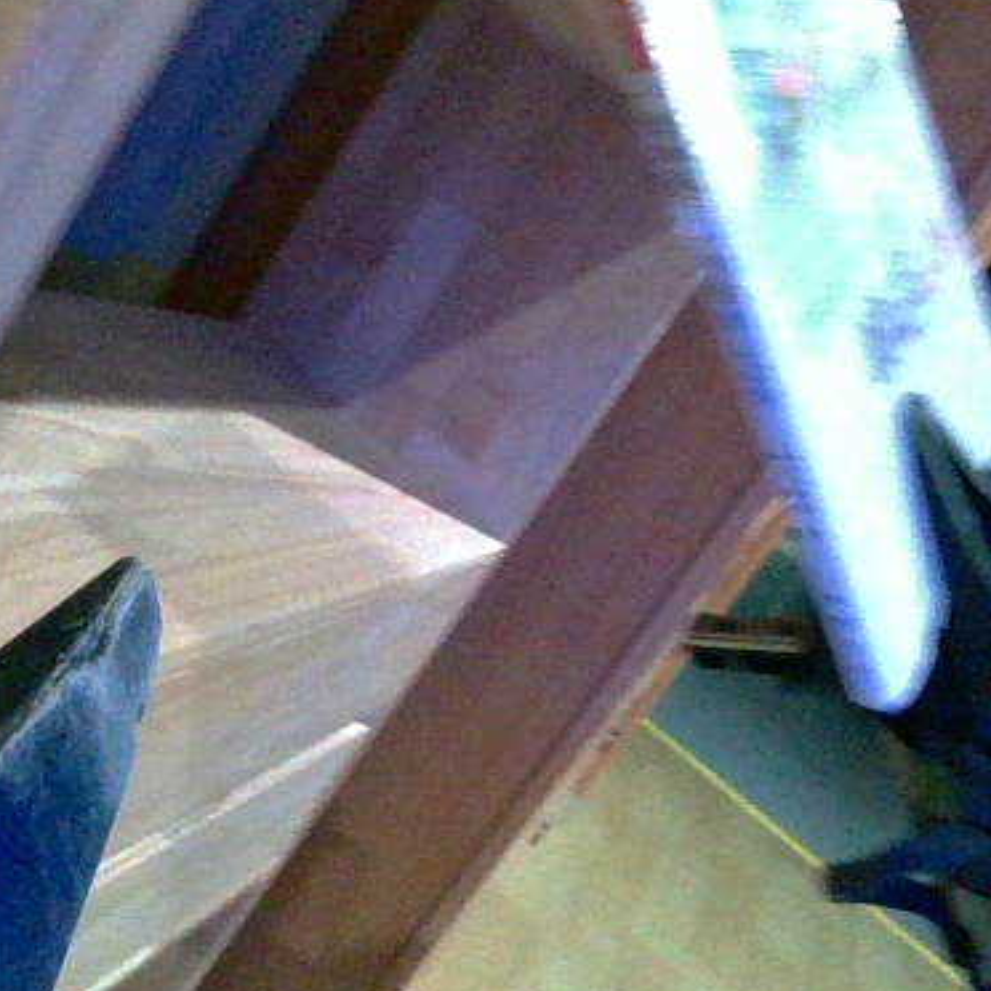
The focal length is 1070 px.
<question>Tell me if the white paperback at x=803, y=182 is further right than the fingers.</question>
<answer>Yes</answer>
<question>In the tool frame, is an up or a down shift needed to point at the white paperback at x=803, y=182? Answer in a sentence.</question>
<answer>In the gripper's own frame, pointing straight at the white paperback at x=803, y=182 requires the gripper to move down.</answer>
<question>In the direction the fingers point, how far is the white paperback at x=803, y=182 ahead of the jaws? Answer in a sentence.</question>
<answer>The along-axis distance from the fingertips to the white paperback at x=803, y=182 works out to 7.1 in.</answer>
